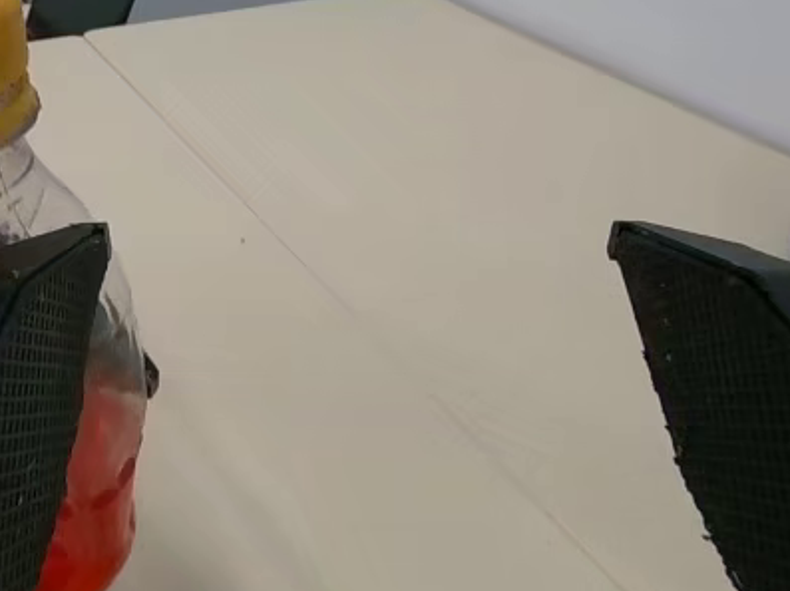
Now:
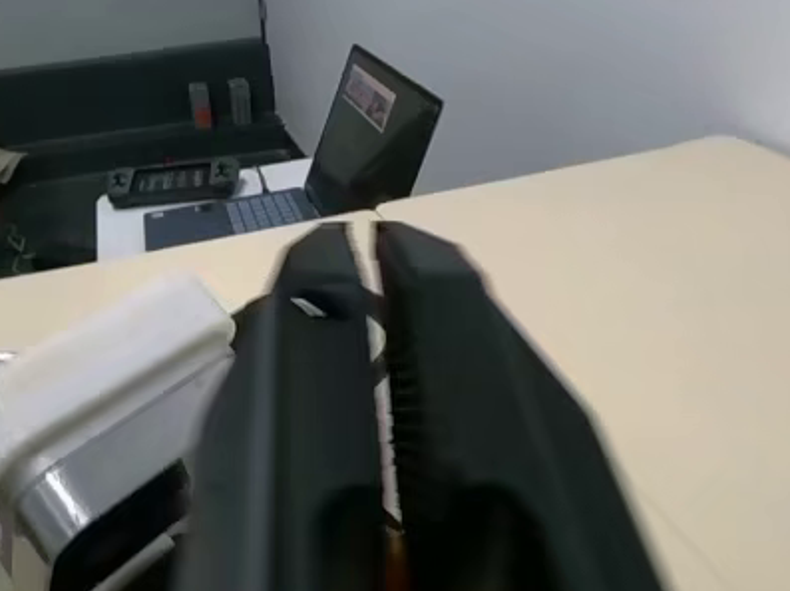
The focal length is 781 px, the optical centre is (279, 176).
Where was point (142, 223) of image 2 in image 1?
out of view
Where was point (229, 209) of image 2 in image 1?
out of view
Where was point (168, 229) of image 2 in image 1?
out of view
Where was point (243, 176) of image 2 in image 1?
out of view
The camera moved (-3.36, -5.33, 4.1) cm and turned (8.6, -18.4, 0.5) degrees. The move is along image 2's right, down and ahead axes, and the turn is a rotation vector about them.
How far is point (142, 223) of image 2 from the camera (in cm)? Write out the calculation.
In image 1: out of view, so can't triangulate
Depth by eye ~ 104.2 cm
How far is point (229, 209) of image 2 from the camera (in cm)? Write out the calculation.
In image 1: out of view, so can't triangulate
Depth by eye ~ 105.3 cm
